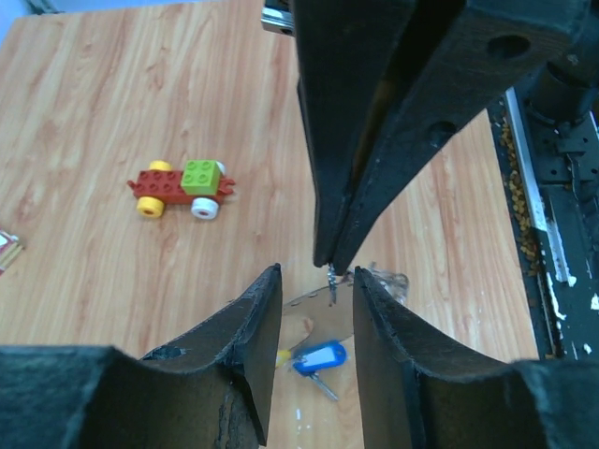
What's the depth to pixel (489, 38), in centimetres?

7.1 centimetres

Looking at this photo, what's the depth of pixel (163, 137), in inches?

20.4 inches

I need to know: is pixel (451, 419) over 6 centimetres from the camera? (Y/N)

N

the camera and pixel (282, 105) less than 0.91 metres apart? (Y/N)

Y

